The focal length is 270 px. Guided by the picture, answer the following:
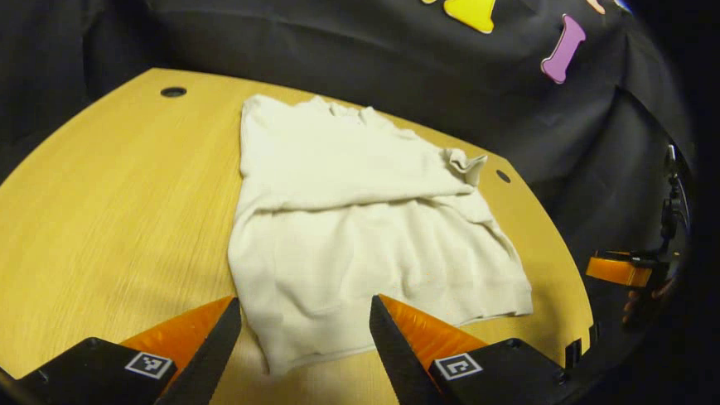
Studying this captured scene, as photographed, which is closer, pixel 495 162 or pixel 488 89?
pixel 488 89

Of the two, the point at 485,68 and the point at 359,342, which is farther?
the point at 485,68

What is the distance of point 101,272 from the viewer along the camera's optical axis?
5.27 inches

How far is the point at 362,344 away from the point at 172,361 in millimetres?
161

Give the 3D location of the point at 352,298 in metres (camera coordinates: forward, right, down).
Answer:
(0.213, -0.004, 0.093)

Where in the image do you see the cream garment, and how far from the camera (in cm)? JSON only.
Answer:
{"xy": [355, 222], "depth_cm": 28.2}

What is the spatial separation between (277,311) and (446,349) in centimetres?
13.9

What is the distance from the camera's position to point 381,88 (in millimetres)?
578

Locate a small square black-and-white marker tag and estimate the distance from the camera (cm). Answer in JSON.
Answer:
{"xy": [149, 364], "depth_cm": 4.9}

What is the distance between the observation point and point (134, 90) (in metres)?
0.33

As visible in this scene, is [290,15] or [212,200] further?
[290,15]

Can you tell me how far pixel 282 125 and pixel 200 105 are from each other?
0.546 ft

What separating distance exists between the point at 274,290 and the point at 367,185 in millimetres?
180

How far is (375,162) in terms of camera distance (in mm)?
368

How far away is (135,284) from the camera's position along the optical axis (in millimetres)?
147

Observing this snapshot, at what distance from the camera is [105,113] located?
0.851 ft

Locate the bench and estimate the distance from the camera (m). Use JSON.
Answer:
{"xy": [99, 222], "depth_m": 0.159}

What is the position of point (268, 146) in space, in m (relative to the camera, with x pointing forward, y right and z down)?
(0.322, -0.117, -0.084)

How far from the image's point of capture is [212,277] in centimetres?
18.6

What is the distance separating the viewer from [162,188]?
221 millimetres
